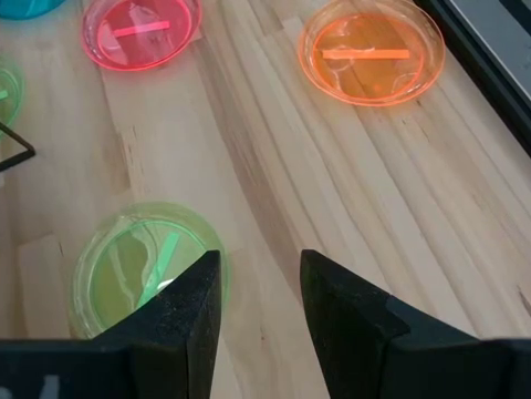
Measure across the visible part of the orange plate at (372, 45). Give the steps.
Physical size ≈ 16.2 cm
Edges: (299, 53), (444, 53)
Apparent size = 444 - 299 = 145 px
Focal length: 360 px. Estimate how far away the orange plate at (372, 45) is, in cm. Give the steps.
Depth = focal length · physical size / apparent size = 360 · 16.2 / 145 = 40.2 cm
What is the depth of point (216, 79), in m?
0.425
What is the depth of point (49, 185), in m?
0.400
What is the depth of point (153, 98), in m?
0.425
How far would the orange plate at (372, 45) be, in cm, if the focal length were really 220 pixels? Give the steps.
Depth = focal length · physical size / apparent size = 220 · 16.2 / 145 = 24.6 cm
